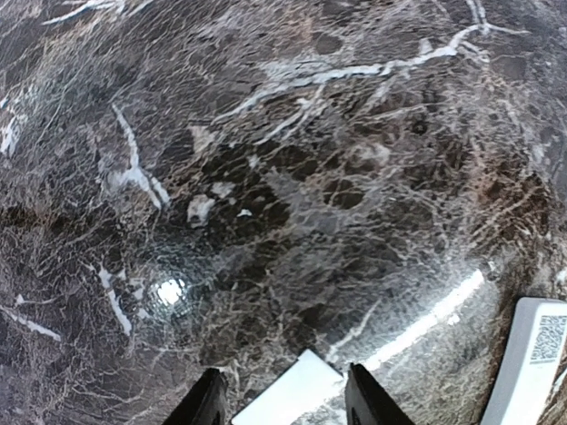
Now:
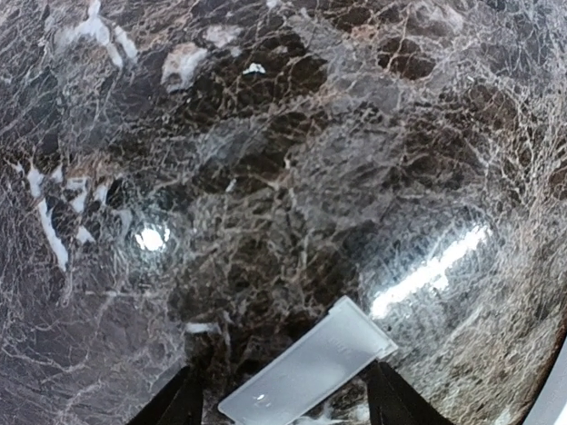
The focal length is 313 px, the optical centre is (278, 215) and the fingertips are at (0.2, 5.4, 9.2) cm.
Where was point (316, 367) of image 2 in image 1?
[294, 393]
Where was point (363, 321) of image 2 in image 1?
[321, 363]
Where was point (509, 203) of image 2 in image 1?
[426, 282]
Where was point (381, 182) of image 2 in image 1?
[326, 279]
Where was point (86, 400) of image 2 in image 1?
[139, 421]
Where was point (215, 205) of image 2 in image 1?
[226, 297]
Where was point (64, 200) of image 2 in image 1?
[128, 291]
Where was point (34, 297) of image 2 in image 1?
[104, 352]
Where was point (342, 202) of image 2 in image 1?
[301, 293]
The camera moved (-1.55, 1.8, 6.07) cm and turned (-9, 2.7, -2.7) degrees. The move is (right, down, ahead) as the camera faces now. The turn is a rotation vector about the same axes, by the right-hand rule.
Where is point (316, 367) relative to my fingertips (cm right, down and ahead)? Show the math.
In image 1: (294, 393)
Lens distortion: significant, but it mostly cancels in the depth
Corrected for the turn = (294, 393) rotated by (9, -2.7, 2.7) degrees = (272, 333)
Disparity in x = 272 - 316 = -44 px
Pixels from centre = 272 - 278 = -6 px
Depth = (focal length * move right - pixels from centre * move ahead) / disparity = (313 * (-1.55) - (-6) * 6.07) / (-44) = (-485.15 - (-36.42)) / (-44) = -448.73 / (-44) = 10.2 cm
Right of the camera ≈ 1.4 cm
Down from the camera ≈ 5.4 cm
Offset = (right, down, depth) - fingertips = (1.4, 5.4, 10.2) - (0.2, 5.4, 9.2) = (1.2, 0.0, 1.0) cm
Is that point where the fingertips would close? maybe
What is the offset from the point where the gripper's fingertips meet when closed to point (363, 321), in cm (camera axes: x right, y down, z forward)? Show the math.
In image 1: (321, 363)
Lens distortion: significant, but it mostly cancels in the depth
Corrected for the turn = (321, 363) rotated by (9, -2.7, 2.7) degrees = (299, 307)
Disparity in x = 299 - 363 = -64 px
Pixels from centre = 299 - 278 = 21 px
Depth = (focal length * move right - pixels from centre * move ahead) / disparity = (313 * (-1.55) - 21 * 6.07) / (-64) = (-485.15 - 127.47) / (-64) = -612.62 / (-64) = 9.6 cm
Right of the camera ≈ 2.8 cm
Down from the camera ≈ 3.5 cm
Offset = (right, down, depth) - fingertips = (2.8, 3.5, 9.6) - (0.2, 5.4, 9.2) = (2.6, -1.9, 0.4) cm
Is that point where the fingertips would close? maybe
